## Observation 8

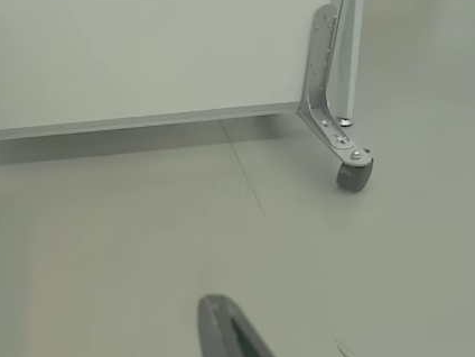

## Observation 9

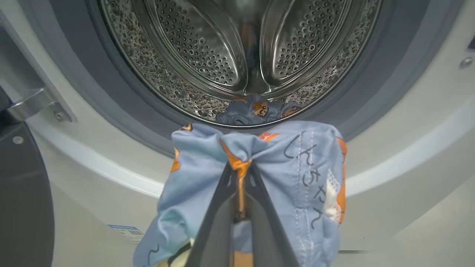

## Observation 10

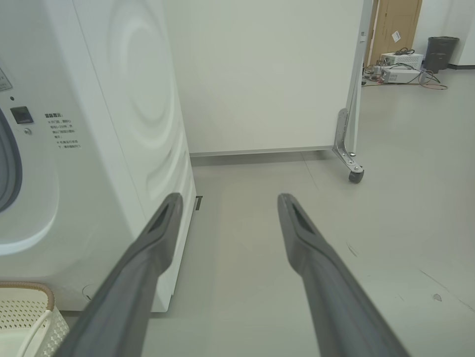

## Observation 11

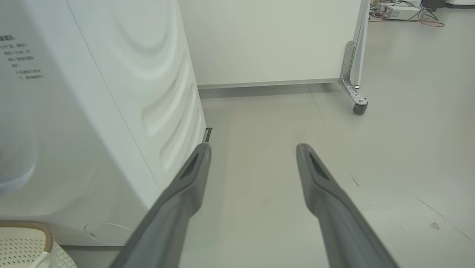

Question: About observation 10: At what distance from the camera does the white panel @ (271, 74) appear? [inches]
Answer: 37.5 inches

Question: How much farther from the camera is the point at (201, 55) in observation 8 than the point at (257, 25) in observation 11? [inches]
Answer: 5.9 inches

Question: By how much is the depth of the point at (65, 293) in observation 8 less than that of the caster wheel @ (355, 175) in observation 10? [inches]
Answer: 9.2 inches

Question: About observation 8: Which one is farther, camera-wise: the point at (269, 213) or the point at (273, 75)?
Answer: The point at (273, 75)

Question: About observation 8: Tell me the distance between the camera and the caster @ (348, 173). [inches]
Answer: 38.7 inches

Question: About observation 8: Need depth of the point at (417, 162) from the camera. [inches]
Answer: 42.9 inches

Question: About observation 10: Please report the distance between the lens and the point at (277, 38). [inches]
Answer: 35.1 inches

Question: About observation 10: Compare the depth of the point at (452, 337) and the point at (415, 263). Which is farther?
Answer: The point at (415, 263)

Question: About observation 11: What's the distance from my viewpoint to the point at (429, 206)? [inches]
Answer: 20.5 inches

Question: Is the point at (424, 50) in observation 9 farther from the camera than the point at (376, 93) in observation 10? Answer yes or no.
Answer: No

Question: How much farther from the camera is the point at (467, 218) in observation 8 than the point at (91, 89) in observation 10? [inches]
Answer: 25.3 inches

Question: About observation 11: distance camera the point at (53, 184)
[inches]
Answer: 13.6 inches

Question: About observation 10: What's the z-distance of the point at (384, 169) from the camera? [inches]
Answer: 41.6 inches

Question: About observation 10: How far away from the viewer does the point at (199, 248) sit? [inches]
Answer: 28.7 inches

